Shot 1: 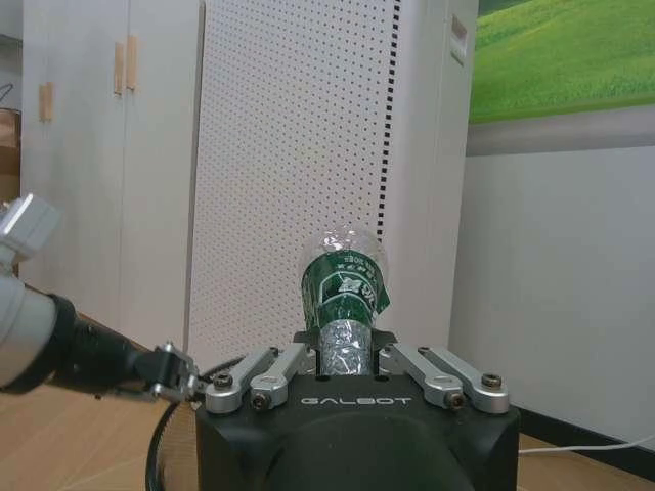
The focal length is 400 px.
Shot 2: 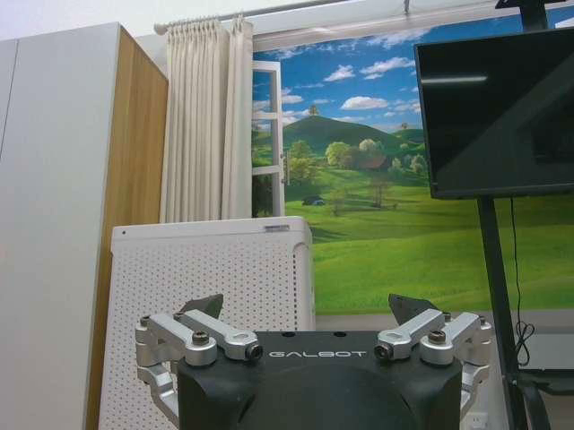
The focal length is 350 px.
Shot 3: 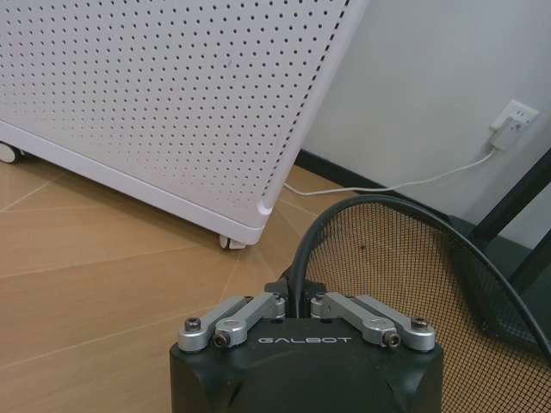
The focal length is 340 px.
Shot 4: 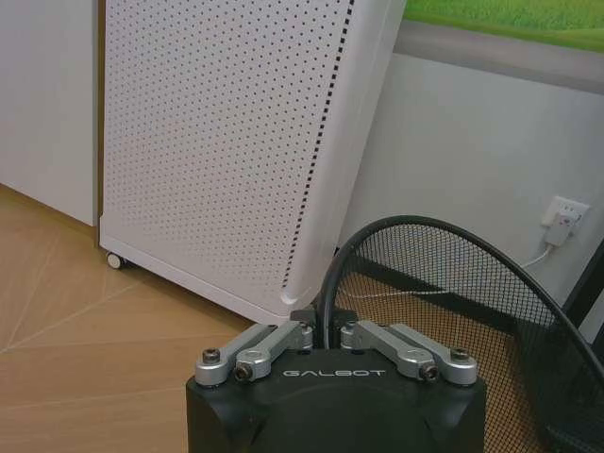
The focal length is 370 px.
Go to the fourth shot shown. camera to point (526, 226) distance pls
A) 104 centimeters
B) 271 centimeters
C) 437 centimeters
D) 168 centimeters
A
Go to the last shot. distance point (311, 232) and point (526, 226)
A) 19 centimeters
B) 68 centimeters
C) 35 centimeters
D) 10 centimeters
B
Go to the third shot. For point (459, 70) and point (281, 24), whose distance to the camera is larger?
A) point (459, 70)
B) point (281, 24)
A
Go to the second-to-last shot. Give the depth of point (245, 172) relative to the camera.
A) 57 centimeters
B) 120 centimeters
A
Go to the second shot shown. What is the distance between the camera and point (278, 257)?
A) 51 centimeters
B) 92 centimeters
B
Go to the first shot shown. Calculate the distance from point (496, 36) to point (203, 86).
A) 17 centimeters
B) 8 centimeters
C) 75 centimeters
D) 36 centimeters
C
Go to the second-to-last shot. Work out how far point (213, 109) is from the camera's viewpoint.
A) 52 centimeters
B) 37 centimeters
A
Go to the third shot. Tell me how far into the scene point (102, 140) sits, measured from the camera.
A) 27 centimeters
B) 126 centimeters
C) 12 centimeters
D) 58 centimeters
D
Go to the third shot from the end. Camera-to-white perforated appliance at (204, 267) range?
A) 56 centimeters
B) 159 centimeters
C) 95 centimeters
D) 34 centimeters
C
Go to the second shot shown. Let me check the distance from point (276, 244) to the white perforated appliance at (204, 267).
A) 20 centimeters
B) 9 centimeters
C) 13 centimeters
A
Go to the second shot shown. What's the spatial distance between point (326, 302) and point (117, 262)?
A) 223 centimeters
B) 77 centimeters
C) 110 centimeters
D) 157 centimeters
B
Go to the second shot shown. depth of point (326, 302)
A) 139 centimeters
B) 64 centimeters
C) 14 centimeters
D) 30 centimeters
A
